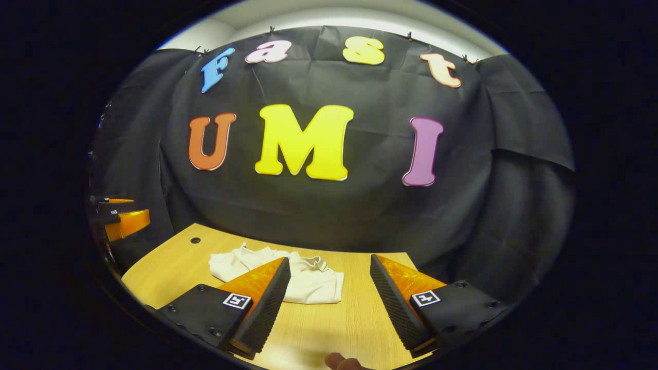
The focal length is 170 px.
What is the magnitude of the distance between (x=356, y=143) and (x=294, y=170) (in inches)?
10.45

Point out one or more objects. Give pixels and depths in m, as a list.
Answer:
- garment (313, 282): 0.474 m

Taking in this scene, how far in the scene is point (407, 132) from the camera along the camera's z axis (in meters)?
0.590

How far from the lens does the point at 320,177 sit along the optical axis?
627 millimetres

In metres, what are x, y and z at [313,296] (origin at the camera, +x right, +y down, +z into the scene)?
(-0.050, 0.378, 0.409)

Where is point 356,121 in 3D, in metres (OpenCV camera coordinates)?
(0.103, -0.302, 0.586)

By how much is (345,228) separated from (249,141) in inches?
22.64

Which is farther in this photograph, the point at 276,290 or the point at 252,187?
the point at 252,187

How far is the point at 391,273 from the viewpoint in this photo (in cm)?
10.2

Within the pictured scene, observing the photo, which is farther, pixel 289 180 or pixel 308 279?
pixel 289 180

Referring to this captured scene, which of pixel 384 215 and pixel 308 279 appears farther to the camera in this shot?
pixel 384 215

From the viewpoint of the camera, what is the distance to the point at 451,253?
0.683m

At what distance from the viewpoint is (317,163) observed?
24.16 inches

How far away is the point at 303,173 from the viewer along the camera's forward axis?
62.3 centimetres

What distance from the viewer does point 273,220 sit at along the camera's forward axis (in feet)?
2.186

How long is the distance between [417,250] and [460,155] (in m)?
0.570

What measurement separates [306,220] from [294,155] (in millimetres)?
300

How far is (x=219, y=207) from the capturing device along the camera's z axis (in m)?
0.662
